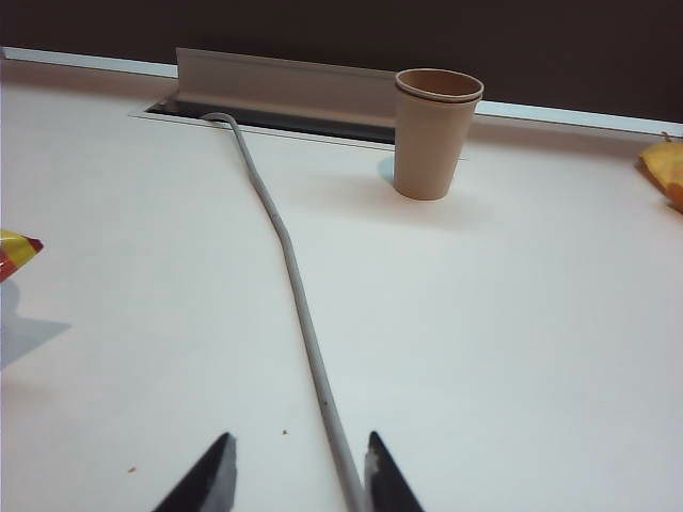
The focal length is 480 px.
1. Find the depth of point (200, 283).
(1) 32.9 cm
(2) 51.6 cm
(1) 32.9 cm
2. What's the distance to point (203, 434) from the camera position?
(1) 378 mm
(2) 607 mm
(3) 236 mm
(3) 236 mm
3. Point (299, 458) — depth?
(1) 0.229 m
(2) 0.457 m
(1) 0.229 m
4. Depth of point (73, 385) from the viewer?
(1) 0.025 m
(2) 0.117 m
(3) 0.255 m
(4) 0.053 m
(3) 0.255 m
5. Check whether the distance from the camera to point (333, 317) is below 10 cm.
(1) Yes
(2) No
(2) No
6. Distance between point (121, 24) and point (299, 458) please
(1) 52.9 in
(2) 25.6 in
(2) 25.6 in
